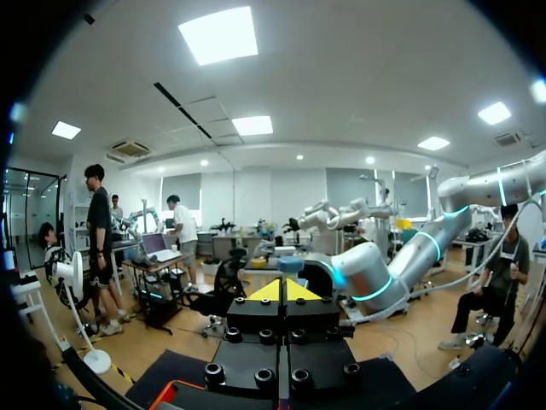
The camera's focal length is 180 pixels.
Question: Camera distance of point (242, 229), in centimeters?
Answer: 396.3 centimeters

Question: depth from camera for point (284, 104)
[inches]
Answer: 84.0 inches

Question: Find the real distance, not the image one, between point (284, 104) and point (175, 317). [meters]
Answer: 3.017 meters

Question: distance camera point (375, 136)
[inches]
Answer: 114.4 inches

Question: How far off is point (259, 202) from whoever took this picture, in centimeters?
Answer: 469.9 centimeters

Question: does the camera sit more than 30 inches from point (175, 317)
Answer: yes

